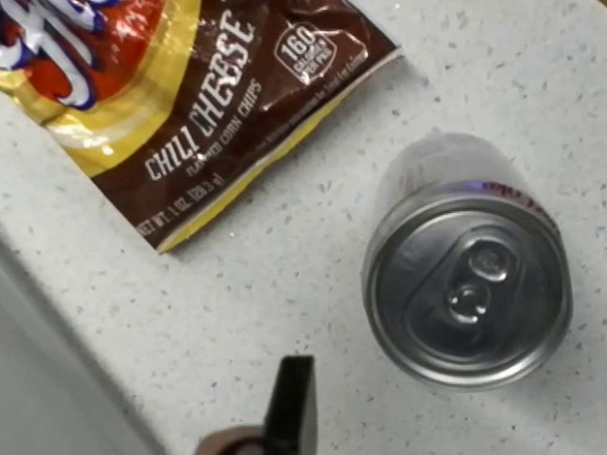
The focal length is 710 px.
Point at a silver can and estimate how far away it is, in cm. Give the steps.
Pixel: (468, 289)
Edges: (369, 243), (570, 284)
Size in the image = sqrt((570 - 369)^2 + (284 - 243)^2) = 205 px
Physical size ≈ 5.0 cm
Depth = focal length * physical size / size in the image = 710 * 5.0 / 205 = 17.3 cm
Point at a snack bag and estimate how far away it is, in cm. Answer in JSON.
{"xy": [179, 62], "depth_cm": 23.5}
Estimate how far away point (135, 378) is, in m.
0.300
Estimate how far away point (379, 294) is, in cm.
17.8
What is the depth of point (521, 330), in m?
0.179
